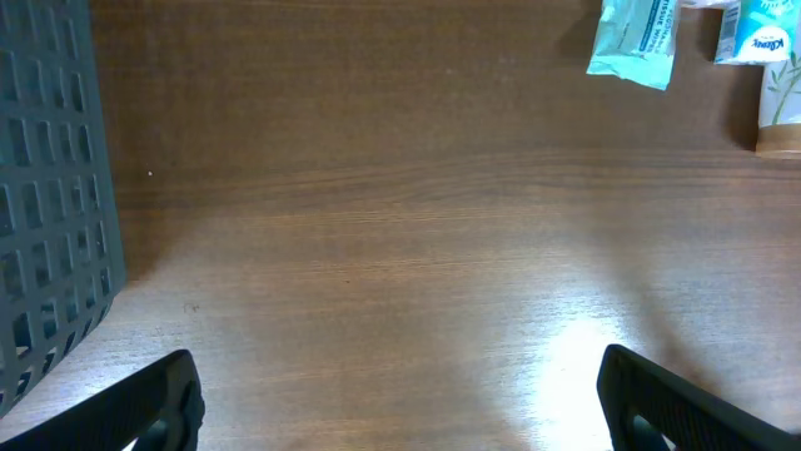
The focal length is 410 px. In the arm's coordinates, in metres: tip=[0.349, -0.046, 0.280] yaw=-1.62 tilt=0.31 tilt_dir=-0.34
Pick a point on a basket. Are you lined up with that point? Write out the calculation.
Basket: at (50, 188)
Going straight down, the gripper lands at: (372, 213)
Offset right in the picture ≈ -0.217 m
Offset up in the picture ≈ 0.028 m
Picture right, in the arm's axes = (cos(yaw), sin(yaw)) = (cos(-1.62), sin(-1.62)) = (-0.049, -0.999)
Picture up, in the arm's axes = (-sin(yaw), cos(yaw)) = (0.999, -0.049)
Move = offset right × picture right + offset up × picture up = -0.217 × (-0.049, -0.999) + 0.028 × (0.999, -0.049) = (0.039, 0.215) m
New position = tip + move = (0.349, -0.046) + (0.039, 0.215) = (0.388, 0.169) m
Length of the move = √(0.039² + 0.215²) = 0.219 m
Lined up (within 0.02 m)? 0.219 ≥ 0.02, so no
